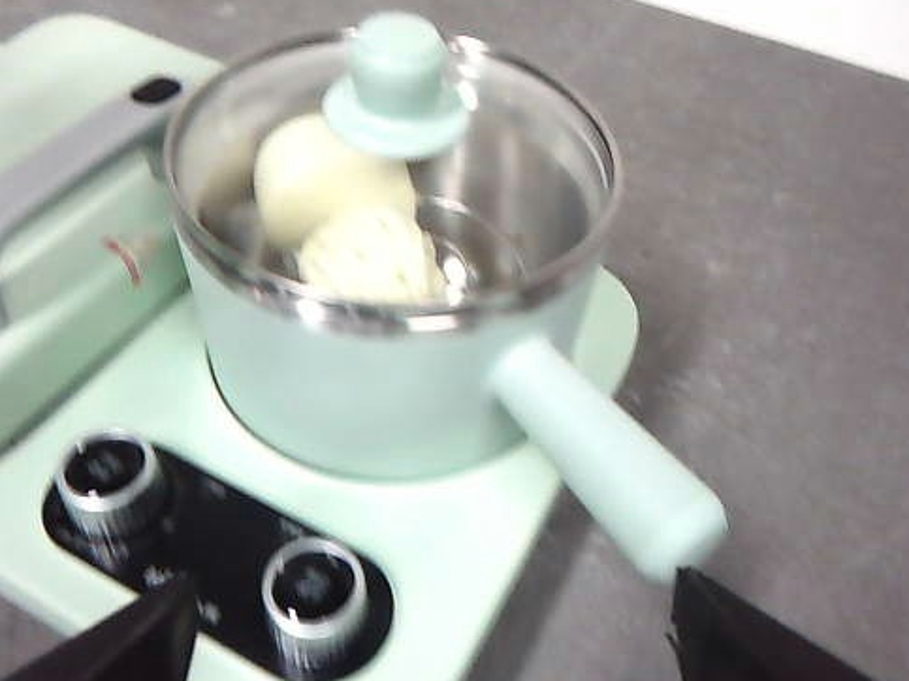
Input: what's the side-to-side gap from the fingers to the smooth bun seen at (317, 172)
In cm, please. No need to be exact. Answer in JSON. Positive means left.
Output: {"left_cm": 5}
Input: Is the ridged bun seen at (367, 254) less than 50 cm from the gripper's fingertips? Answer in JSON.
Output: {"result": true}
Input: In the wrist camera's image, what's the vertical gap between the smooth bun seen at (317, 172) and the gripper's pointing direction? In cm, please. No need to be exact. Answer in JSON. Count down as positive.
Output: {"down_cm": -3}
